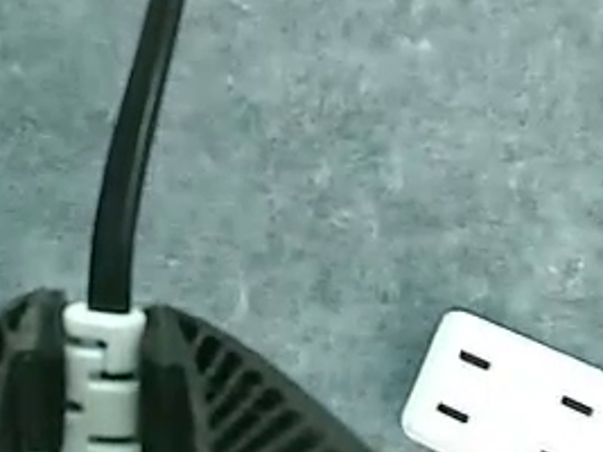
distance from the white outlet socket at pixel <547, 419> to the point at <5, 387> = 14.1cm
the point at <479, 437> depth estimate = 22.2cm
the white outlet socket at pixel <547, 419> range from camera = 22.1cm
depth of the point at <5, 387> = 10.8cm
depth of the point at <98, 170> = 26.3cm
which farther the point at <272, 172> vs the point at <319, 428> = the point at <272, 172>
camera depth of the point at <211, 77> = 26.2cm
